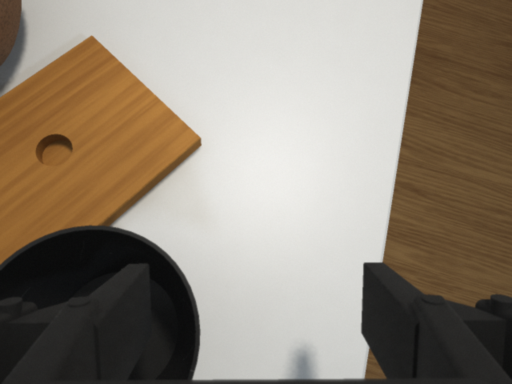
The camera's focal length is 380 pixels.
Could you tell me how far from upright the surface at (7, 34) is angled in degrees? 21°.
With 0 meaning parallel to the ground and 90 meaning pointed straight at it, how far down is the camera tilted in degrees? 72°.
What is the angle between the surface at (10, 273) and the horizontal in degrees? 85°.
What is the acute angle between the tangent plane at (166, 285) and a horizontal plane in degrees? 72°.
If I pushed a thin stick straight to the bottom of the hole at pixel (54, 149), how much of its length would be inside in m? 0.007m.
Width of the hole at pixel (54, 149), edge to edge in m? 0.016m.
